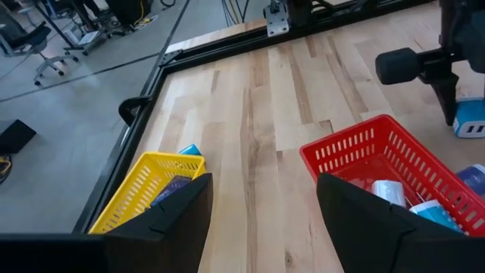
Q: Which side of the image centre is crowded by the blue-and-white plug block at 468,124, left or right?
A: right
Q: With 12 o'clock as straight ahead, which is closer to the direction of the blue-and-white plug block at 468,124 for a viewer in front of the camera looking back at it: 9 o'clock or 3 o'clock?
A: 9 o'clock
